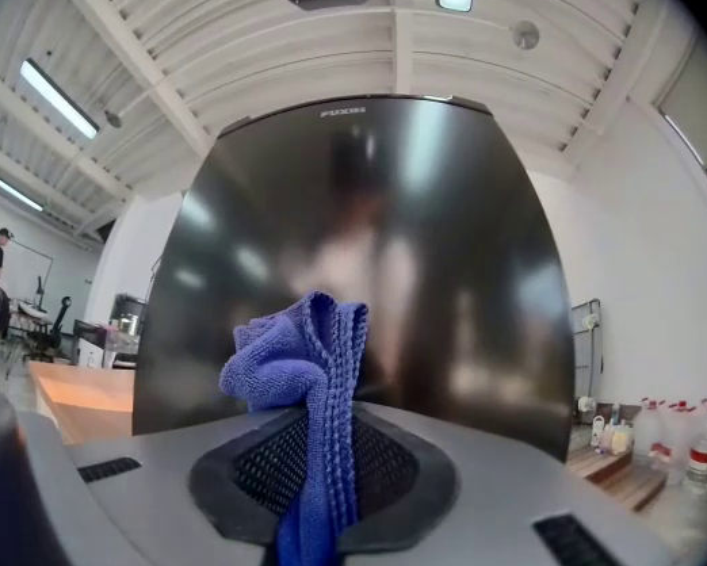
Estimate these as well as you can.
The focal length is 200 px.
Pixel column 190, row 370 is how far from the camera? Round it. 13 cm
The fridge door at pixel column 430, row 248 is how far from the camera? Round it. 14 cm
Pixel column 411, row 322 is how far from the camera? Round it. 13 cm
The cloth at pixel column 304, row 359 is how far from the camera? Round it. 10 cm
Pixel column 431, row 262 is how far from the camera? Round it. 14 cm
